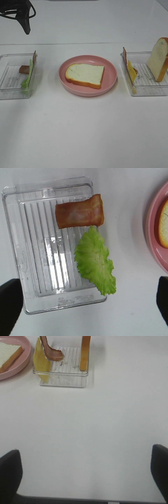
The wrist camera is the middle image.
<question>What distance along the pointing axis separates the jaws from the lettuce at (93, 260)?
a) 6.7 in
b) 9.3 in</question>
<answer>a</answer>
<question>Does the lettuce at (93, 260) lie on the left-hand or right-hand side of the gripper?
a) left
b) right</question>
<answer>b</answer>
